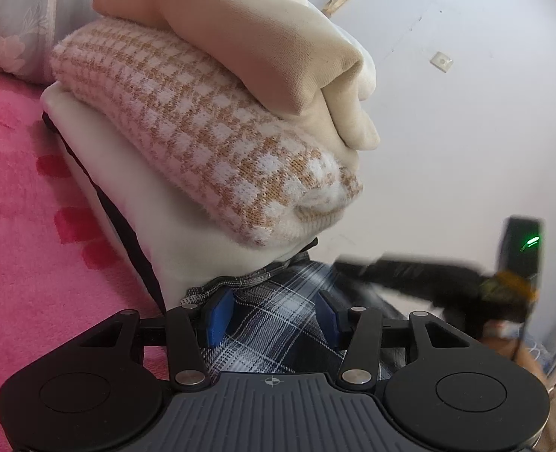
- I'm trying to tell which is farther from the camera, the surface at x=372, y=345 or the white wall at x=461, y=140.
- The white wall at x=461, y=140
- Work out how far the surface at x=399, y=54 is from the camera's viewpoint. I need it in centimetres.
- 102.5 cm
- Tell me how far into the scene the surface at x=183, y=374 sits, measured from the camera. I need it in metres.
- 0.062 m
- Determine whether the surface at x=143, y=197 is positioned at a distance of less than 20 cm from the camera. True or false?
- True
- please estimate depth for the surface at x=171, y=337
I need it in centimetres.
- 7.9 cm
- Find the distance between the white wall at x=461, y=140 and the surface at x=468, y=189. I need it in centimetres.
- 20.6 cm
